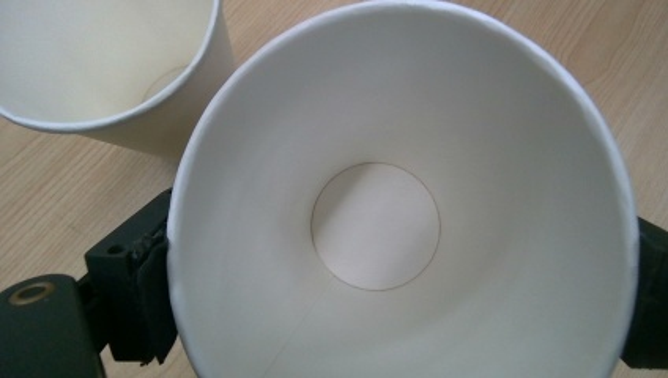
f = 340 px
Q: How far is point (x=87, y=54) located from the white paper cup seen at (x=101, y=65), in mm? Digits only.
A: 9
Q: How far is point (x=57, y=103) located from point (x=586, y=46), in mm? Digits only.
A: 263
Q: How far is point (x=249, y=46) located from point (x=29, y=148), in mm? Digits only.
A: 124
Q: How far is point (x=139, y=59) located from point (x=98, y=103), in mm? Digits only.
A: 31
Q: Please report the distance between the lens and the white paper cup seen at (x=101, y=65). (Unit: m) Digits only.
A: 0.145
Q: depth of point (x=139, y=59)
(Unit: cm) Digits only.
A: 16.2
